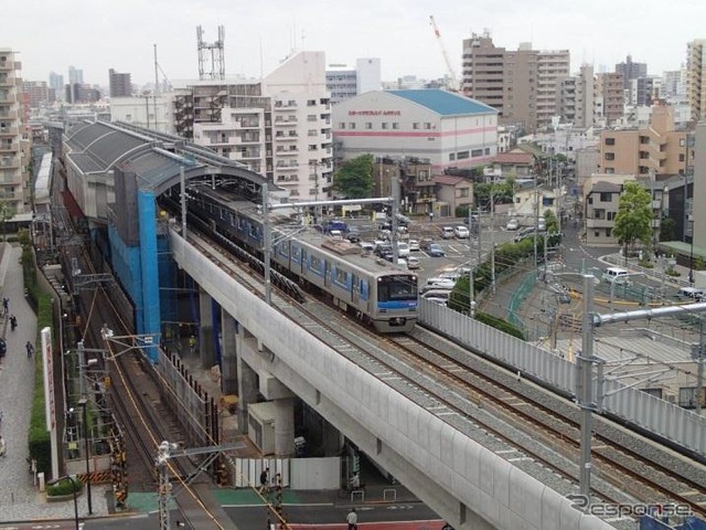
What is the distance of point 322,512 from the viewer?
1839 centimetres

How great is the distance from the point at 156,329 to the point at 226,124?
1156 inches

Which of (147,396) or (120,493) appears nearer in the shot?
(120,493)

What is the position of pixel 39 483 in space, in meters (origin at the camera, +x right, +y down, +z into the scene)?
(-6.14, 4.26, 19.09)

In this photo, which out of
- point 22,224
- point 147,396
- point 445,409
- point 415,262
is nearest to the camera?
point 445,409

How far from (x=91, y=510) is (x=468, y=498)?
359 inches

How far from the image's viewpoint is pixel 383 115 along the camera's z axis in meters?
70.6

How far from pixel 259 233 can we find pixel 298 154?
3463cm

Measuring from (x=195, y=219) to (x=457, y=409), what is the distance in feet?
73.7

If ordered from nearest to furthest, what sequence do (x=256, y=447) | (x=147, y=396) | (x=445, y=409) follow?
(x=445, y=409)
(x=256, y=447)
(x=147, y=396)

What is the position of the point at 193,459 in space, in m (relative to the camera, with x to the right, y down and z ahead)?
(-3.40, 4.15, 20.80)

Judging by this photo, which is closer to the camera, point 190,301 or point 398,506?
point 398,506

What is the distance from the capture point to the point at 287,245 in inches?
1000

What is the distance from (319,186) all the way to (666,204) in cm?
2249

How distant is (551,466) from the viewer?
458 inches

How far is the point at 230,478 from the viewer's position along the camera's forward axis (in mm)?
19797

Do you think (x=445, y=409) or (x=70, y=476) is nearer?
(x=445, y=409)

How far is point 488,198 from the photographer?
6094cm

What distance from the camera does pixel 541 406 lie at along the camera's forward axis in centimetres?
1462

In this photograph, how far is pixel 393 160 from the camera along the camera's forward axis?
64688mm

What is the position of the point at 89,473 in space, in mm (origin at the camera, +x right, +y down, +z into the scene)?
(-5164, 4081, 19156)

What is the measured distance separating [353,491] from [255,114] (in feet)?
134

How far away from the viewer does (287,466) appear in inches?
763
